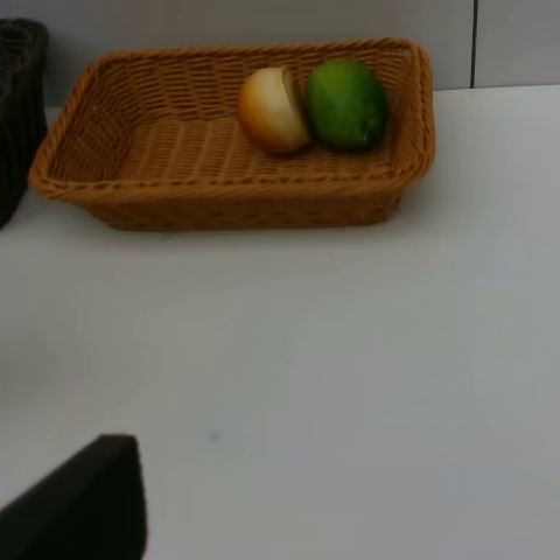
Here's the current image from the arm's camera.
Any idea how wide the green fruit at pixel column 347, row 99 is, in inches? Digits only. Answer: 2.4
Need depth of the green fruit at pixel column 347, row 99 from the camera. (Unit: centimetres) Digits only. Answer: 52.2
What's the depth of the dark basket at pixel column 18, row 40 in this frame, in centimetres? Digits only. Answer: 56.6
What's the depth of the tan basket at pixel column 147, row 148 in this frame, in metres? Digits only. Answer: 0.584
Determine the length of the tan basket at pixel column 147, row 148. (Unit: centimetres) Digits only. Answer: 27.7
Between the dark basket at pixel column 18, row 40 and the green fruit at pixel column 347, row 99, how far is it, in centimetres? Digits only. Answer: 27.3
